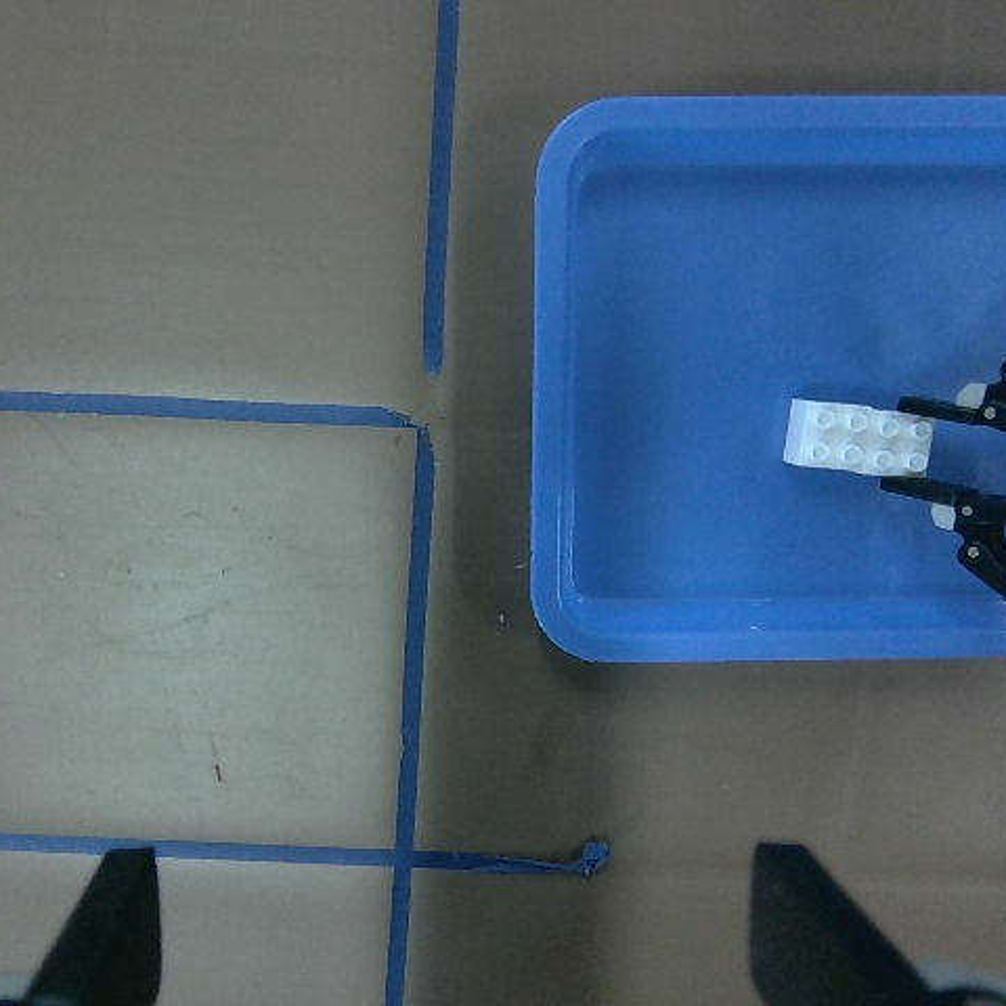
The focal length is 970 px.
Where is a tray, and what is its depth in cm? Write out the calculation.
Pixel: (749, 252)
Edges: (791, 99), (791, 657)
Span in the image = 657 - 99 = 558 px
Real span: about 26.4 cm
Depth = focal length * real span / span in the image = 970 * 26.4 / 558 = 45.9 cm
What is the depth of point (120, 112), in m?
0.47
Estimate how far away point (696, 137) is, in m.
0.45
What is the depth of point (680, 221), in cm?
47.8
